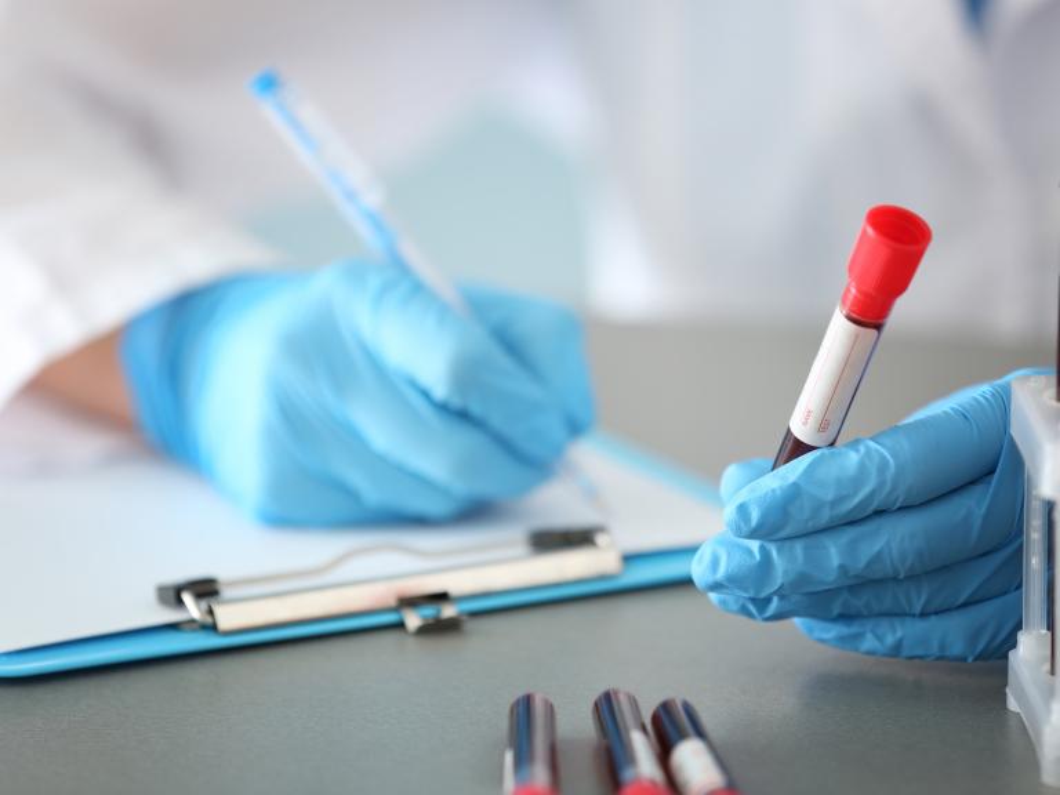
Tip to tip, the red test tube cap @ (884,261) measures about 24mm.
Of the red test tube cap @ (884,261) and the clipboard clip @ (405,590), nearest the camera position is the red test tube cap.
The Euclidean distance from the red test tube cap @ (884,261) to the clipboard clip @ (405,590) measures 152mm.
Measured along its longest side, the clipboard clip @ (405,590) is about 113mm.
